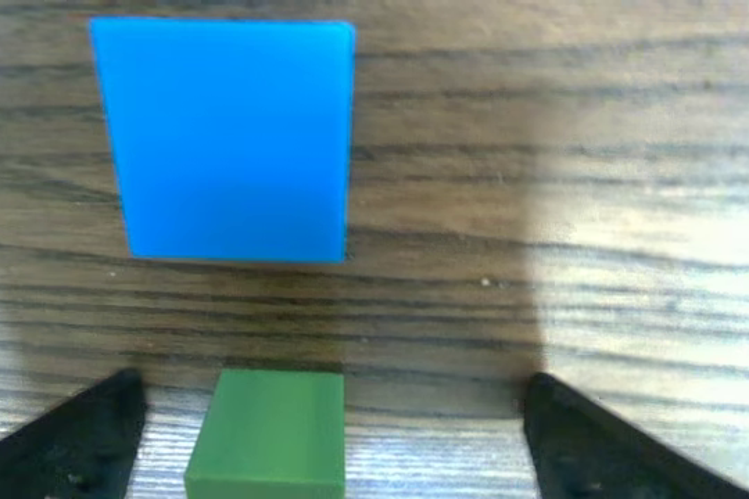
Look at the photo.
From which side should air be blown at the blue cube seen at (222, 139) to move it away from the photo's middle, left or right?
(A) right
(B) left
(A) right
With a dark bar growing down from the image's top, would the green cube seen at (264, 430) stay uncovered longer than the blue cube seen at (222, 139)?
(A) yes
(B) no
(A) yes
